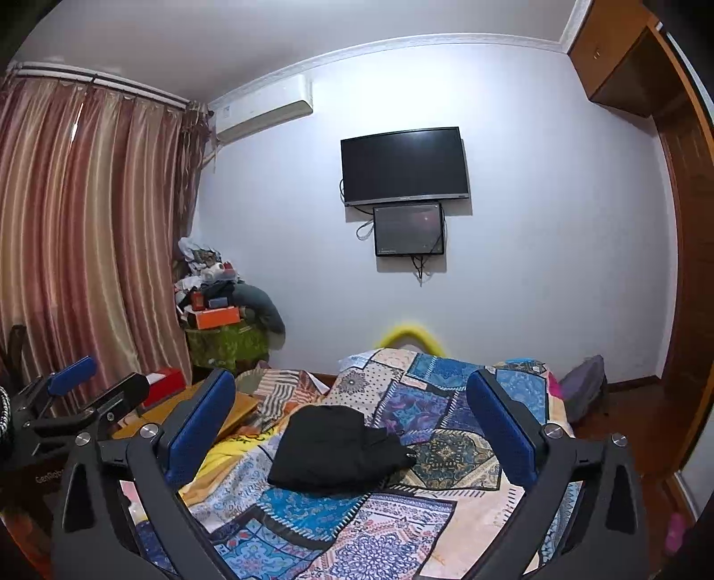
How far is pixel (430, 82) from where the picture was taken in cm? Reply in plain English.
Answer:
The depth is 130 cm.
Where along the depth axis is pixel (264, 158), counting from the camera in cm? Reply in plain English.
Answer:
Close to 177 cm.
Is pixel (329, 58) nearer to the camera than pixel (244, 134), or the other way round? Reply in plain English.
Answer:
Pixel (329, 58) is closer to the camera.
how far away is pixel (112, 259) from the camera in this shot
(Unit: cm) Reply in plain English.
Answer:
The camera is 121 cm from pixel (112, 259).
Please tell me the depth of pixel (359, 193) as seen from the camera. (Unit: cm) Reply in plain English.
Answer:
The depth is 152 cm.
